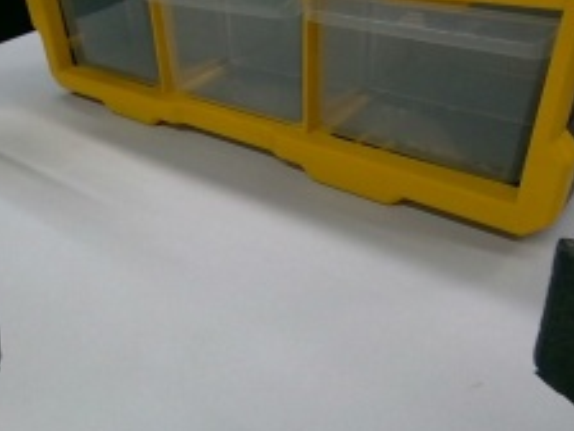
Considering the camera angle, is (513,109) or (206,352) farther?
(513,109)

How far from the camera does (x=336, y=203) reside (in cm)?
31.4

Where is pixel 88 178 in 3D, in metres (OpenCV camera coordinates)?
(-0.129, -0.024, 0.348)

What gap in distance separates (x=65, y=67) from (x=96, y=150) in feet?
0.383

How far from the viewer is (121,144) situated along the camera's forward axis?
0.384m

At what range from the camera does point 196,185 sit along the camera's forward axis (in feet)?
1.098

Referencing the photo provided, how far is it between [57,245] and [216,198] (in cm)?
9.3

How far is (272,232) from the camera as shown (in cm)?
29.4

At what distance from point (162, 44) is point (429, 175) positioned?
0.199m

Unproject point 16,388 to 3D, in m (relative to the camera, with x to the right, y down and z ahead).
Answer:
(-0.109, 0.070, 0.213)

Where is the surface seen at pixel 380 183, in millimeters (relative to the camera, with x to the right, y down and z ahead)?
(48, -17, 304)

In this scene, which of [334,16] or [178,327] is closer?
[178,327]

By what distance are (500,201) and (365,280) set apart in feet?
0.236

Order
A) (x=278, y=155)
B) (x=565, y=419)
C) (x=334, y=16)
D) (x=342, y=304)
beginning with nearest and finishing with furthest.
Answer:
(x=565, y=419) → (x=342, y=304) → (x=334, y=16) → (x=278, y=155)

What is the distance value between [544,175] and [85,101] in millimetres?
349

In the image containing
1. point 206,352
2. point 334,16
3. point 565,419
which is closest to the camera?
point 565,419

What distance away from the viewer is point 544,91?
0.238m

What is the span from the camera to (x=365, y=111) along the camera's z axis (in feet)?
1.010

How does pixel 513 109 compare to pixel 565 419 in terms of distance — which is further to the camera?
pixel 513 109

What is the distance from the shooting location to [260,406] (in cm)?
20.6

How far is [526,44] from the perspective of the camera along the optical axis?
0.759 feet

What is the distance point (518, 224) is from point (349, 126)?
0.101m

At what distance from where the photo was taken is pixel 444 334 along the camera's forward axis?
234 millimetres
